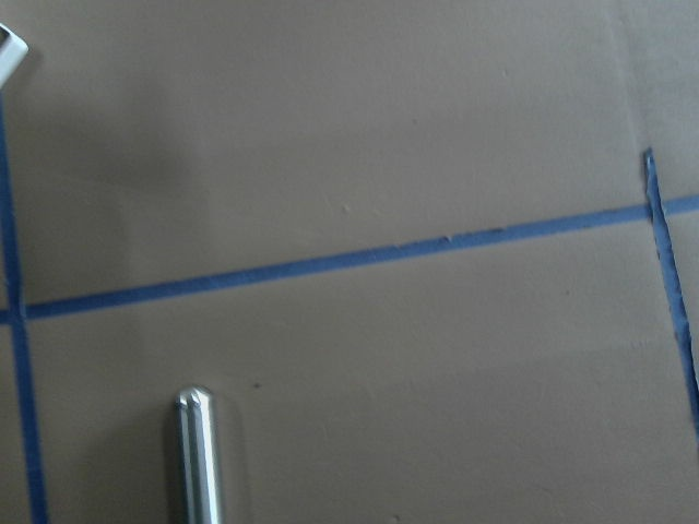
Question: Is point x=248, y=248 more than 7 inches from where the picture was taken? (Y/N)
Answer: Y

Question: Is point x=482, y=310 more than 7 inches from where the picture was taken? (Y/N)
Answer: Y

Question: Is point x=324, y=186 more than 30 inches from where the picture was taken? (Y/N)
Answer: N

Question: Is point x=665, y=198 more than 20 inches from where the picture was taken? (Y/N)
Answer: N

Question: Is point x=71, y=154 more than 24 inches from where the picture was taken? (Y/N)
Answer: N

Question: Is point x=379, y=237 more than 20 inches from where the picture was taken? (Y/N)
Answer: N

